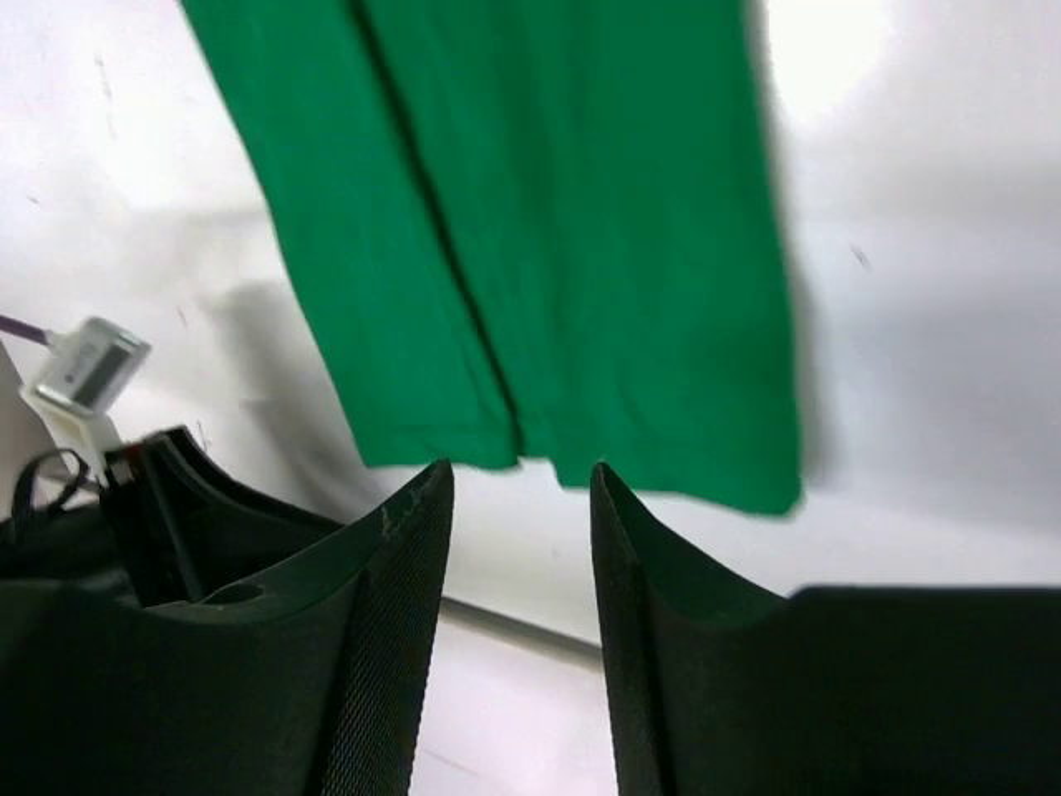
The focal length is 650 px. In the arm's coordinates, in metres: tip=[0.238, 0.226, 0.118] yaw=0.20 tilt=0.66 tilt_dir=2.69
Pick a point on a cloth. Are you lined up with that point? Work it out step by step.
Cloth: pixel (518, 189)
Going straight down, the gripper lands at: (683, 332)
Offset right in the image ≈ -0.065 m
Offset up in the image ≈ 0.042 m
Image right, in the arm's axes = (cos(yaw), sin(yaw)) = (cos(0.20), sin(0.20)) = (0.980, 0.199)
Image up, in the arm's axes = (-sin(yaw), cos(yaw)) = (-0.199, 0.980)
Move = offset right · image right + offset up · image up = -0.065 · (0.980, 0.199) + 0.042 · (-0.199, 0.980) = (-0.072, 0.028) m
Target = tip + move = (0.238, 0.226) + (-0.072, 0.028) = (0.166, 0.254) m
Length of the move = √((-0.072)² + 0.028²) = 0.077 m
Lined up (within 0.02 m)? 0.077 ≥ 0.02, so no
